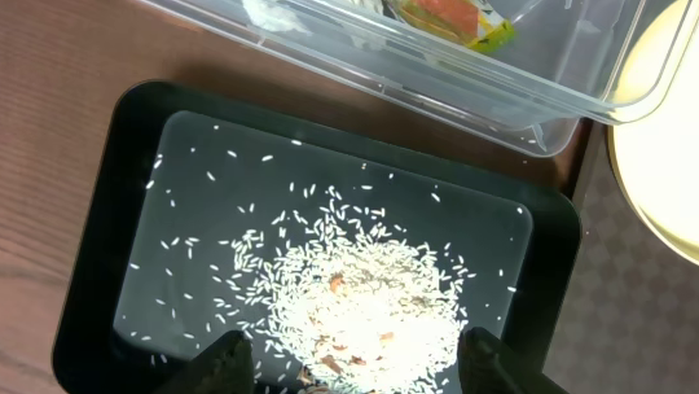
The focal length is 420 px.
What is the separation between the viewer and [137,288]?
0.890 ft

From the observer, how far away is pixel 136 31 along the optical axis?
0.271 meters

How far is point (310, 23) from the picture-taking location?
0.245 meters

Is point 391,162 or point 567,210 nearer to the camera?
point 567,210

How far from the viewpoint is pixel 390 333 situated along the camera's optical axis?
0.270 metres

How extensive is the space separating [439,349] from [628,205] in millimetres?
155

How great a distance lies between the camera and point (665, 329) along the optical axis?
0.272m

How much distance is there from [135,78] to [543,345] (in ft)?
0.995

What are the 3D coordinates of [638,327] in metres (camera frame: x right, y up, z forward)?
(0.190, -0.086, 0.271)

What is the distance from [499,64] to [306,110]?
13.4cm

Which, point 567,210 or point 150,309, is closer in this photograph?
point 567,210

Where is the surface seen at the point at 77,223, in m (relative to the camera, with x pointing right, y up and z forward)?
(-0.178, -0.017, 0.273)

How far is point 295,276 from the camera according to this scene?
0.887 feet

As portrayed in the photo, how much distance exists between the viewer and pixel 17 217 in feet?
0.896

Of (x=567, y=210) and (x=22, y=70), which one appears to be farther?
(x=22, y=70)

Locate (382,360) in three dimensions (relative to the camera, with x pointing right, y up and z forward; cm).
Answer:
(2.1, -10.6, 27.1)

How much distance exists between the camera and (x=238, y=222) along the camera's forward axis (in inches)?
10.64

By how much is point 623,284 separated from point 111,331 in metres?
0.335

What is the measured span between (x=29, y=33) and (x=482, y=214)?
31.6 centimetres

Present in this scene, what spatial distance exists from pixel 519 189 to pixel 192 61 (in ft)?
0.726

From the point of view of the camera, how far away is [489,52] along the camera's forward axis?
0.253 meters
